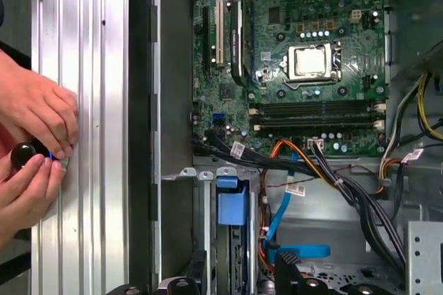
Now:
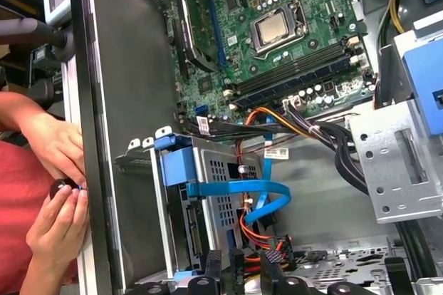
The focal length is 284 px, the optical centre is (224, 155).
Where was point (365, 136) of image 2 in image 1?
[418, 239]
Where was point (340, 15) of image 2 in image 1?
[375, 76]
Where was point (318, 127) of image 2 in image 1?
[341, 181]
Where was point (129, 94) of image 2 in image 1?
[168, 100]
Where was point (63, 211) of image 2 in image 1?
[33, 185]
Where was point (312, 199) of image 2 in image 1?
[303, 224]
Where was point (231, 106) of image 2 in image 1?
[255, 127]
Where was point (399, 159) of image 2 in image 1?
[437, 263]
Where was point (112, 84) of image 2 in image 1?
[163, 93]
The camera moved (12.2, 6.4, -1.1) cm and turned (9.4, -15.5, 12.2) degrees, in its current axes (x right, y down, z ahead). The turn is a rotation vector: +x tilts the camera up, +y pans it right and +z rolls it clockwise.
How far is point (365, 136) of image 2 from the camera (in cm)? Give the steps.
Same point in image 1: (418, 239)
Lens distortion: small
Without the rotation = (418, 239) rotated by (-9.4, 15.5, -12.2) degrees = (607, 257)
Shift in x = 607 - 365 = 242 px
Pixels from centre = 607 - 224 = 383 px
Depth = (focal length * move right - pixels from centre * move ahead) / shift = (284 * 12.2 - 383 * (-1.1)) / 242 = (3464.8 - (-421.3)) / 242 = 3886.1 / 242 = 16.1 cm
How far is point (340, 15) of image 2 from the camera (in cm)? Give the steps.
Same point in image 1: (375, 76)
Lens distortion: small
Without the rotation = (375, 76) rotated by (-9.4, 15.5, -12.2) degrees = (462, 71)
Shift in x = 462 - 340 = 122 px
Pixels from centre = 462 - 224 = 238 px
Depth = (focal length * move right - pixels from centre * move ahead) / shift = (284 * 12.2 - 238 * (-1.1)) / 122 = (3464.8 - (-261.8)) / 122 = 3726.6 / 122 = 30.5 cm
